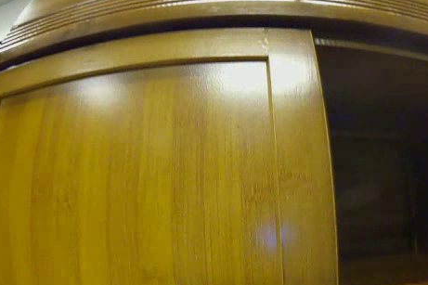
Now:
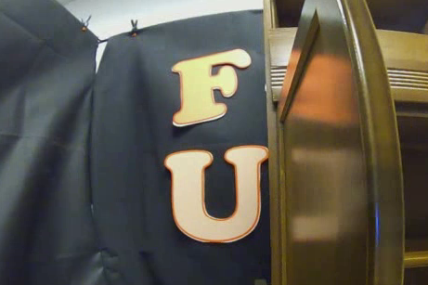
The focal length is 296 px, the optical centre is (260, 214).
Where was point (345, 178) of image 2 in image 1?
moved
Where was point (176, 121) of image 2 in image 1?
hidden
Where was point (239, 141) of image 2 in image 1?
hidden
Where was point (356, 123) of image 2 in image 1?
moved
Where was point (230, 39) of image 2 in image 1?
hidden
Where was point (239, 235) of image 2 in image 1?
hidden
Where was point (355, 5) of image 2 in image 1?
moved
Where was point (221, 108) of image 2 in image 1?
hidden
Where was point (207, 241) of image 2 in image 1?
hidden
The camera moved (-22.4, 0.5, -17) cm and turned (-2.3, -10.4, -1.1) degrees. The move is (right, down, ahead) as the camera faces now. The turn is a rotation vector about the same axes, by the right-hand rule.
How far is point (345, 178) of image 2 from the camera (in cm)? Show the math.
Match in image 1: it moved, so can't triangulate
Depth ≈ 13.5 cm
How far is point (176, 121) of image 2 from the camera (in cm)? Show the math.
Match in image 1: hidden, so can't triangulate
Depth ≈ 89.5 cm
